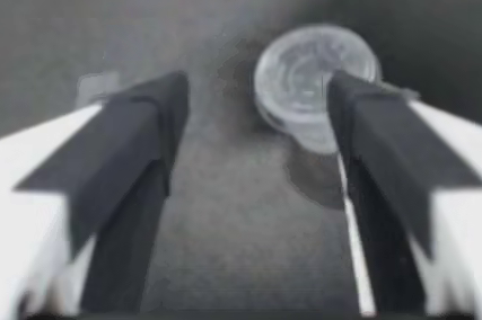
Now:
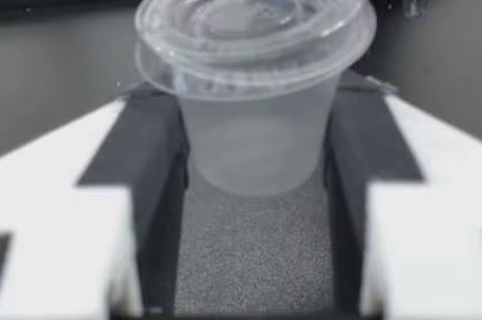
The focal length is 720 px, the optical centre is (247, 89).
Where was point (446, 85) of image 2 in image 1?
out of view
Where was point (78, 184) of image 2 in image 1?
on the gripper
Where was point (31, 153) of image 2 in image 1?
on the gripper
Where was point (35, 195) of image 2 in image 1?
on the gripper
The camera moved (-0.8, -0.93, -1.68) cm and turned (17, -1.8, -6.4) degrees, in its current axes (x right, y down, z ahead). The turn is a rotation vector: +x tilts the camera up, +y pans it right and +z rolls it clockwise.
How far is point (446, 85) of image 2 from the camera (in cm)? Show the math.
Same point in image 1: out of view, so can't triangulate
Depth by eye ≈ 42.5 cm
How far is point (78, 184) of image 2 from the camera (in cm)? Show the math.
Same point in image 1: it moves with the camera, so can't triangulate
Depth by eye ≈ 7.4 cm
